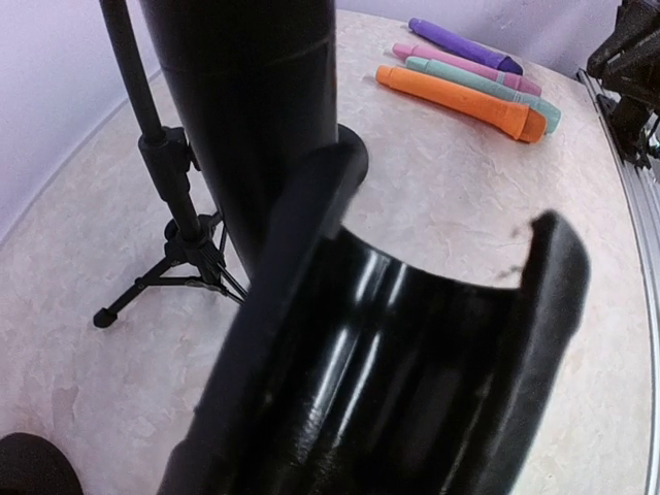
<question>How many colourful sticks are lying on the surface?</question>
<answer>There are four colourful sticks.</answer>
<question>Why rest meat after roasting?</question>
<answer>Resting lets the juices settle, so less liquid runs out when the meat is cut.</answer>
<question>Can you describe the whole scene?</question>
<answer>A glossy black curved gripper part fills the foreground, over a pale, mottled surface. Behind it are a thick black cylinder and a small black tripod stand. Several colourful marker- or crayon-like sticks lie together toward the back, near a pale wall.</answer>
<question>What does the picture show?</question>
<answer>It shows a close view of a black curved gripper above a pale surface, with a black cylinder, a tripod stand and some colourful sticks behind it.</answer>
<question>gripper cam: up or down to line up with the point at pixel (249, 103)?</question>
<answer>up</answer>
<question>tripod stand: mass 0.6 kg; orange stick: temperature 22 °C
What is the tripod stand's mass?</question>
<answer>It is 0.6 kg.</answer>
